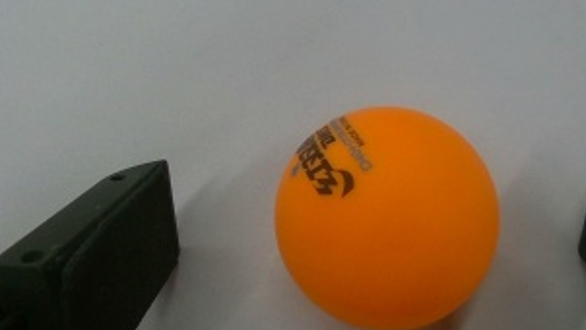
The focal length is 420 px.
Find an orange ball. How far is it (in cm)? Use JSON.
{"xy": [389, 214], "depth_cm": 6.2}
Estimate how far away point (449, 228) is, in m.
0.064
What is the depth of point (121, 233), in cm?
6.9
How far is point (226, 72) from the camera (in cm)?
12.0
